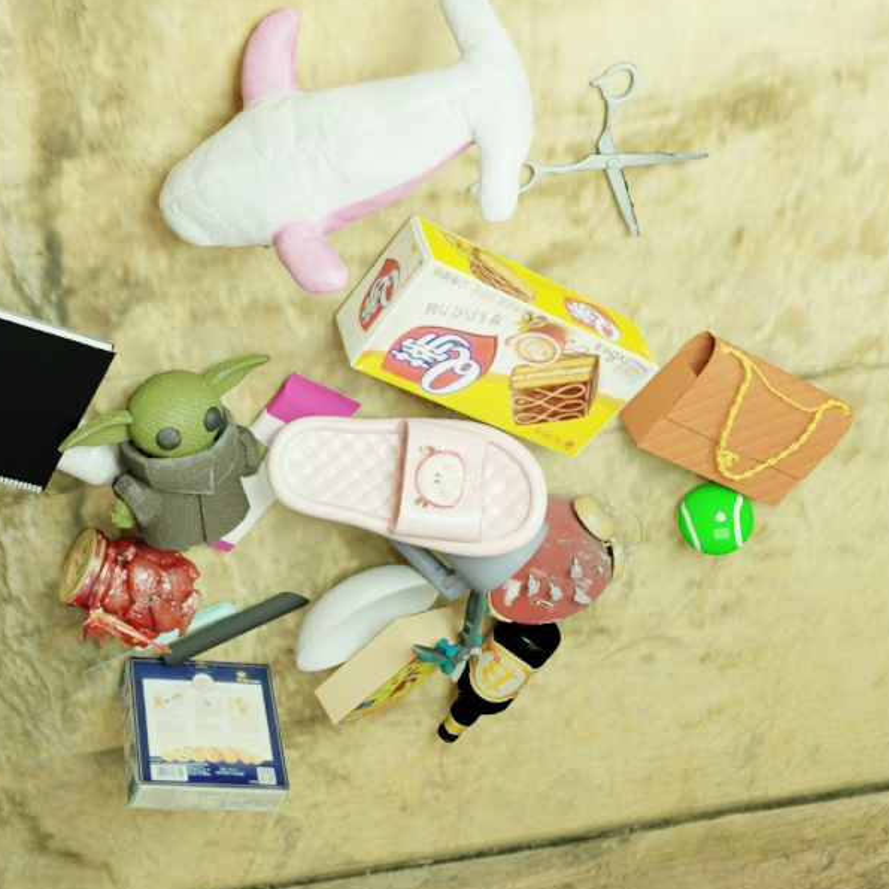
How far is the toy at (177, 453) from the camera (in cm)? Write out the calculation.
Edge pixels: (60, 447), (264, 447)
Actual size across the line of sight: about 15.9 cm
Size in the image = 264 - 60 = 204 px
Focal length: about 1370 px
Distance = focal length * actual size / size in the image = 1370 * 15.9 / 204 = 106.8 cm
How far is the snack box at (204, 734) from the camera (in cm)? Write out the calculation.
Edge pixels: (125, 734), (280, 734)
Actual size across the line of sight: about 14.6 cm
Size in the image = 280 - 125 = 155 px
Distance = focal length * actual size / size in the image = 1370 * 14.6 / 155 = 129.0 cm
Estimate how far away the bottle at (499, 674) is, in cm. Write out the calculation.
Edge pixels: (549, 622), (447, 742)
Actual size across the line of sight: about 15.7 cm
Size in the image = sqrt((549 - 447)^2 + (742 - 622)^2) = 157 px
Distance = focal length * actual size / size in the image = 1370 * 15.7 / 157 = 137.0 cm
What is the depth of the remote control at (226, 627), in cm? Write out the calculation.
Edge pixels: (162, 661), (301, 595)
Actual size across the line of sight: about 14.3 cm
Size in the image = sqrt((301 - 162)^2 + (661 - 595)^2) = 154 px
Distance = focal length * actual size / size in the image = 1370 * 14.3 / 154 = 127.2 cm
